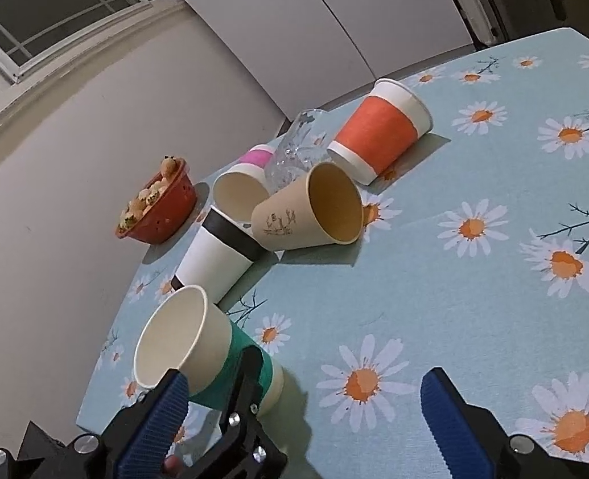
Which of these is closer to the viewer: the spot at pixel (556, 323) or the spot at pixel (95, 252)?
I'd say the spot at pixel (556, 323).
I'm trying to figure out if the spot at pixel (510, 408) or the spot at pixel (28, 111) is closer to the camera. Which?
The spot at pixel (510, 408), I think.
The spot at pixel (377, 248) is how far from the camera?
I'd estimate 27.4 cm.
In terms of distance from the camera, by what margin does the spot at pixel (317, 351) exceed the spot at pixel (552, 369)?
It's 10.8 cm deeper.
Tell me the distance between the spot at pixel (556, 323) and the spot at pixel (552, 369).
Estimated: 2.7 cm.
